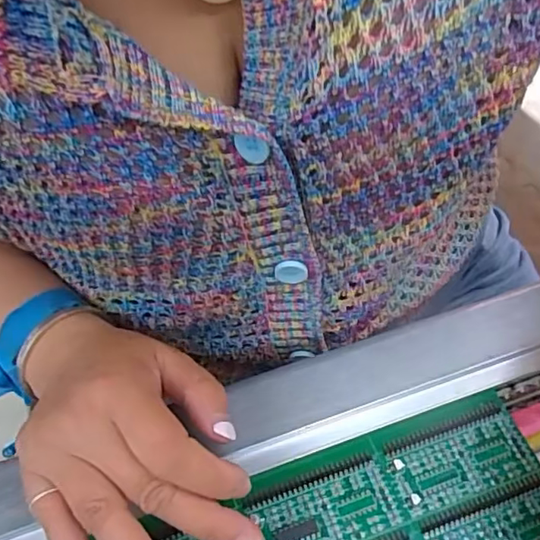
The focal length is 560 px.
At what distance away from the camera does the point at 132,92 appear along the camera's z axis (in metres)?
0.224

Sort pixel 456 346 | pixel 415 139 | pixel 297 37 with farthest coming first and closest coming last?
1. pixel 456 346
2. pixel 415 139
3. pixel 297 37

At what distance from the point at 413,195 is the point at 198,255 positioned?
109mm

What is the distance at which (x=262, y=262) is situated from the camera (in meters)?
0.288

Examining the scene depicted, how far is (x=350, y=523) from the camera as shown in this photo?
24.1 centimetres

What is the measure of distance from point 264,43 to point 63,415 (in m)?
0.172

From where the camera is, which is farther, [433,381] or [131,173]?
[433,381]

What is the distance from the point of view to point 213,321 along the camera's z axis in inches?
12.74

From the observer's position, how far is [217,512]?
0.717ft

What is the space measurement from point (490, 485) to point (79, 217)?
0.223 m

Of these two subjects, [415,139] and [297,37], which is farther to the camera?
[415,139]

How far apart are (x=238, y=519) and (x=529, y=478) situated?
136mm

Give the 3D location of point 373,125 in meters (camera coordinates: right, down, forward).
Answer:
(0.044, -0.059, 0.243)

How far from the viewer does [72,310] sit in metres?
0.301

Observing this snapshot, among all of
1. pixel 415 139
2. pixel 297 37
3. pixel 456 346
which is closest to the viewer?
pixel 297 37

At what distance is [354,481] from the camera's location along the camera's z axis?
0.253 metres

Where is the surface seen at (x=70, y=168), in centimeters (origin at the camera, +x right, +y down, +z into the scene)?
(-8.0, -3.9, 23.9)

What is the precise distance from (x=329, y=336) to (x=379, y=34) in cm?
16.7

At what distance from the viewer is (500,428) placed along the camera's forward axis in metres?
0.264

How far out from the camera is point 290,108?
23.7 cm

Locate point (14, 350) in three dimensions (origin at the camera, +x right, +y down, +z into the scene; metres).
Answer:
(-0.130, 0.043, 0.291)

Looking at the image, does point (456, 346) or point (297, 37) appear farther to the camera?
point (456, 346)
